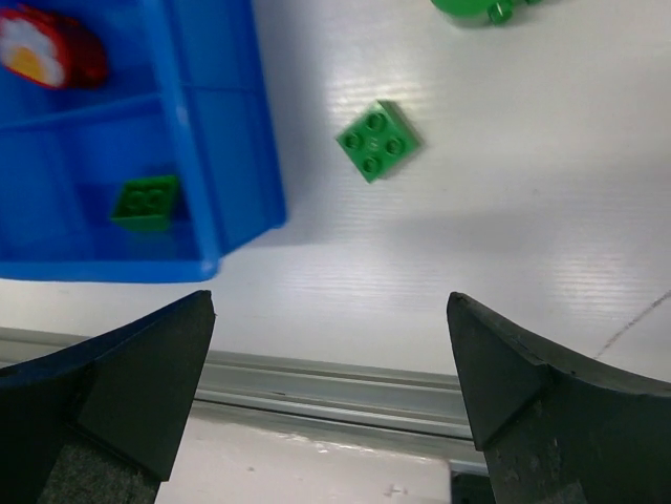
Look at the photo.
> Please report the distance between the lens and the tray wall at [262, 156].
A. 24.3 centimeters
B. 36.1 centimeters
A.
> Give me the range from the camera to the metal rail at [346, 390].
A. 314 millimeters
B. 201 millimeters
A.
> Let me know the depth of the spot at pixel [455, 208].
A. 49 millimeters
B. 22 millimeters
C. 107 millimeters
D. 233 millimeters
D.
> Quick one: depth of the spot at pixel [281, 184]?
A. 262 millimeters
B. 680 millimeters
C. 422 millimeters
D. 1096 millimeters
A.
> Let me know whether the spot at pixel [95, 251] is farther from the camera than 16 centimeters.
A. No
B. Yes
B.
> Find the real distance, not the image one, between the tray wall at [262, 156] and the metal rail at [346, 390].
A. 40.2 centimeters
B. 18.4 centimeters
B.
